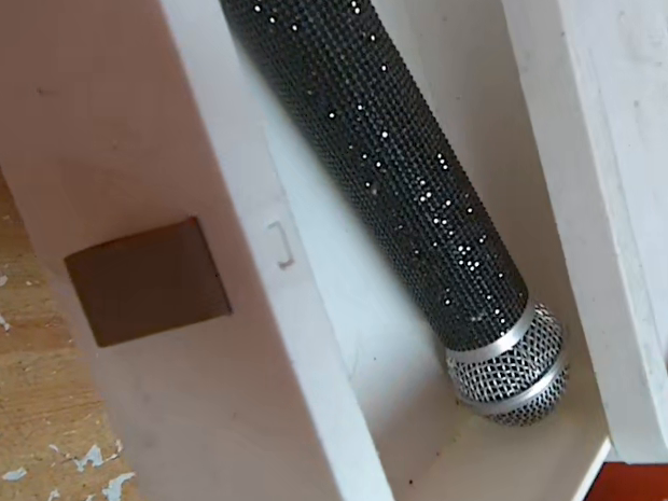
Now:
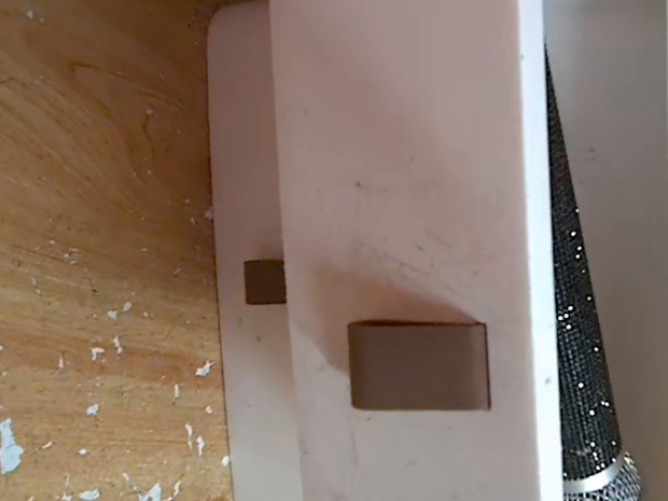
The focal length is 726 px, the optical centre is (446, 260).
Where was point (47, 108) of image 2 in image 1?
out of view
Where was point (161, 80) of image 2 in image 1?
out of view
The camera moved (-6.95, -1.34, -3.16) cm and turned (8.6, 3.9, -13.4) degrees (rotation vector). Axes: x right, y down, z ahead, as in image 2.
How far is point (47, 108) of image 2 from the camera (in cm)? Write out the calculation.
Match in image 1: out of view, so can't triangulate
Depth by eye ≈ 29.5 cm
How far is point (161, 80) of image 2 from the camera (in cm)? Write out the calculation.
Match in image 1: out of view, so can't triangulate
Depth by eye ≈ 34.6 cm
